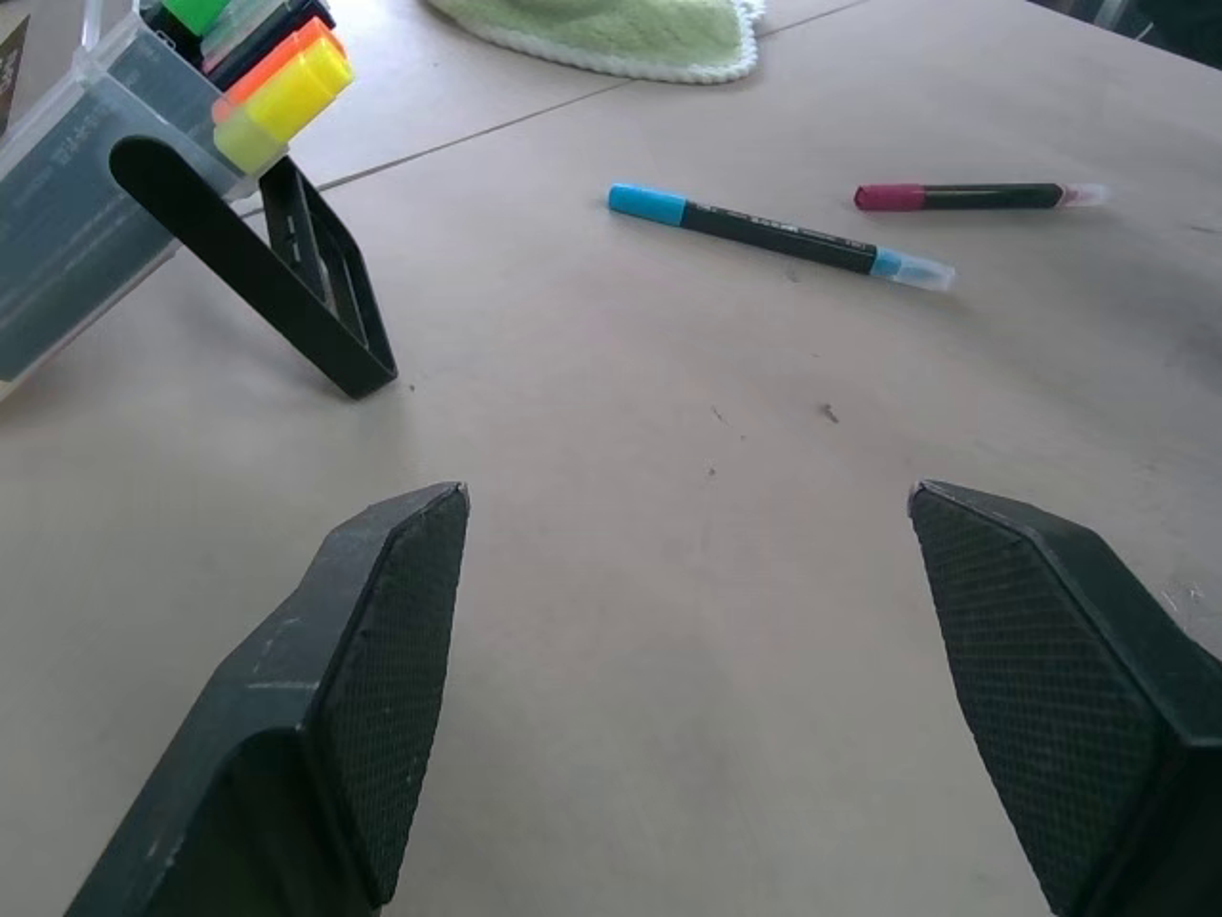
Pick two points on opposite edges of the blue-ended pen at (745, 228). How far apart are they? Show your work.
Real size ≈ 13.6 cm
Edges: (610, 194), (951, 280)
Size in pixels = √((951 − 610)² + (280 − 194)²) = 352 px
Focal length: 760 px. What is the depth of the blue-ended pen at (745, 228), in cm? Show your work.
Depth = focal length × real size / size in pixels = 760 × 13.6 / 352 = 29.4 cm
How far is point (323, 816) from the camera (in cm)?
6.0
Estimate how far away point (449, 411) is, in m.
0.216
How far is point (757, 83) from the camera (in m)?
0.409
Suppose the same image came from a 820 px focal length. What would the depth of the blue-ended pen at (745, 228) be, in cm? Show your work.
Depth = focal length × real size / size in pixels = 820 × 13.6 / 352 = 31.7 cm
